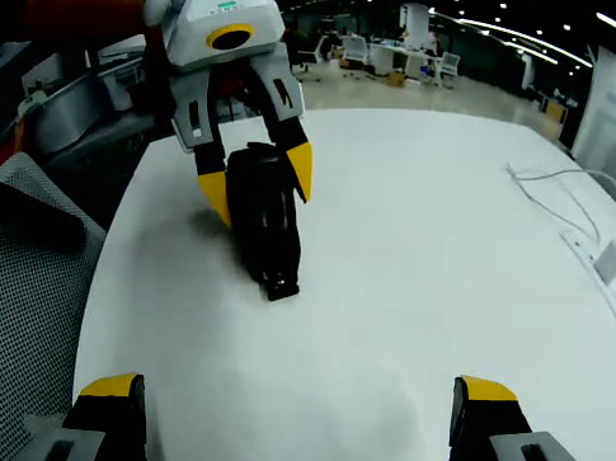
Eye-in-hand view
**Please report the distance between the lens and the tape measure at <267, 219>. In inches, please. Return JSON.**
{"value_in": 7.0}

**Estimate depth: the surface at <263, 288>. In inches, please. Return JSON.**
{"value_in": 7.6}

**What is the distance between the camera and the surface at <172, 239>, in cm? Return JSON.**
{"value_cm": 23.1}

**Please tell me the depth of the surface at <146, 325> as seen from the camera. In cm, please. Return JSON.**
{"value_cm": 16.7}

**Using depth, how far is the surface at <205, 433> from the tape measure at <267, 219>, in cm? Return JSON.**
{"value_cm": 14.5}

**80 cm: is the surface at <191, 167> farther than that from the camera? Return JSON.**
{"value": false}

